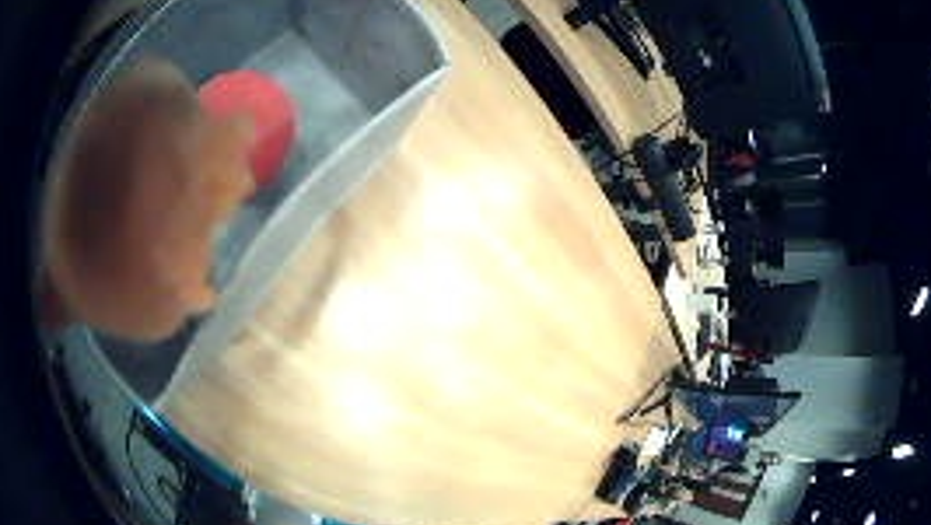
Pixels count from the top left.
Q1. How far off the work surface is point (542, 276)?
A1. 0.0 inches

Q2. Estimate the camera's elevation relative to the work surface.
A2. 12.7 inches

